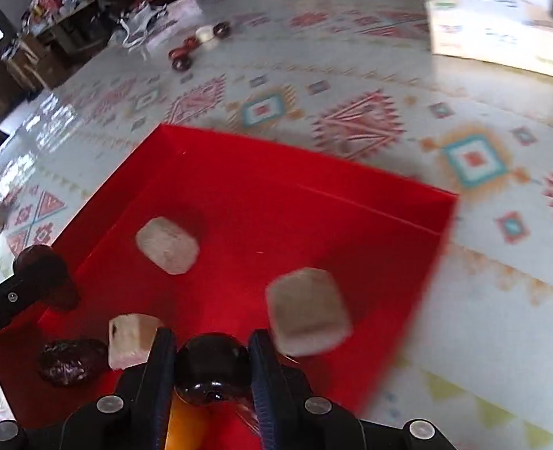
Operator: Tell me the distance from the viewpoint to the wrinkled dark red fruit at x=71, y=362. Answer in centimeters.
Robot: Approx. 16.7 centimeters
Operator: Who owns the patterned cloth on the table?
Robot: The photo can't tell me that.
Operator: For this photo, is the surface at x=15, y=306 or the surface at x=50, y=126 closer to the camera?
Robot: The surface at x=15, y=306
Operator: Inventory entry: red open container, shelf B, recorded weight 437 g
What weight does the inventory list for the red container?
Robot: 437 g.
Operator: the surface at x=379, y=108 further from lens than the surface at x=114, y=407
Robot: Yes
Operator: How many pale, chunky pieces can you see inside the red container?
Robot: Three.
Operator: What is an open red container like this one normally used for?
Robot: It is normally used for holding or sorting small items.
